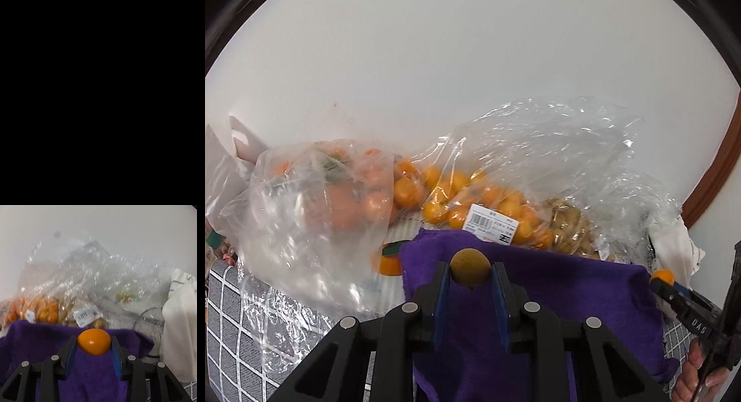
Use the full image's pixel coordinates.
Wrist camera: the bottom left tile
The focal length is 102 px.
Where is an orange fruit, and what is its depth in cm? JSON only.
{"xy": [93, 341], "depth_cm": 9.9}
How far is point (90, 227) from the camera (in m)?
0.183
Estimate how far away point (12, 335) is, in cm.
22.5
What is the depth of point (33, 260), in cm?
25.0
